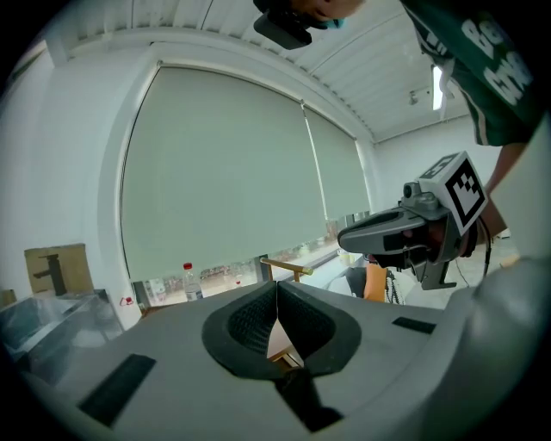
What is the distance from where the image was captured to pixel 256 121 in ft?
3.708

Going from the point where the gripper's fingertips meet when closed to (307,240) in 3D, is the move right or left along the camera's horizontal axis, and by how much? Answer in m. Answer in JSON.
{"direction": "right", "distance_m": 0.333}

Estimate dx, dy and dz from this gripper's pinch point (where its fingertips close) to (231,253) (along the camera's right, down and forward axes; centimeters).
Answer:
(-33.3, 20.9, 79.7)

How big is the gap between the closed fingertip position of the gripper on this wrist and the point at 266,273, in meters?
1.055

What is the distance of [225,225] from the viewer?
0.904 m

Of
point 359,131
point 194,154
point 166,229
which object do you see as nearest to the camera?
point 166,229

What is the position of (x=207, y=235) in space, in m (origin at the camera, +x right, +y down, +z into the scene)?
(-0.464, 0.122, 0.830)

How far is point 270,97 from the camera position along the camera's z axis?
127.0cm

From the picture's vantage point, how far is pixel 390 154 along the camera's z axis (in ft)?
9.539

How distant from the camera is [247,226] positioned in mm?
998

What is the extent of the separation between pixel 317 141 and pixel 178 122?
5.501 ft

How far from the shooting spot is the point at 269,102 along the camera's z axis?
1247 millimetres

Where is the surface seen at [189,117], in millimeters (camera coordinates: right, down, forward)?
(-689, -807, 778)

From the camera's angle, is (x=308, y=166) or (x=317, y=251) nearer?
(x=308, y=166)

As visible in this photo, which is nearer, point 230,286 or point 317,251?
point 230,286

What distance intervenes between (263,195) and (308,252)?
956 mm

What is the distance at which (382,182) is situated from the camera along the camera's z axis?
3.240 metres

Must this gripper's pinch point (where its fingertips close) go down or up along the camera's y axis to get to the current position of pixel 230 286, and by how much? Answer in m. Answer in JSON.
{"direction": "down", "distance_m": 0.535}

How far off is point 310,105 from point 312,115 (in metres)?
0.188

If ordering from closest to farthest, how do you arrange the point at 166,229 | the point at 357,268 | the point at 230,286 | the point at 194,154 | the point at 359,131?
the point at 166,229 → the point at 194,154 → the point at 230,286 → the point at 357,268 → the point at 359,131

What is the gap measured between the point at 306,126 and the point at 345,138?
140.1 cm

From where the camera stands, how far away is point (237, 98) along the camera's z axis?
1.020 m

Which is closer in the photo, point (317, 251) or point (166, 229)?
point (166, 229)

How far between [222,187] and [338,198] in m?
1.607

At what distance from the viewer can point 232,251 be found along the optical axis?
912mm

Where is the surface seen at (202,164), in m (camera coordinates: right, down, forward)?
(-0.532, -0.393, 0.840)

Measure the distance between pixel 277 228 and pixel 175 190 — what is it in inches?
33.38
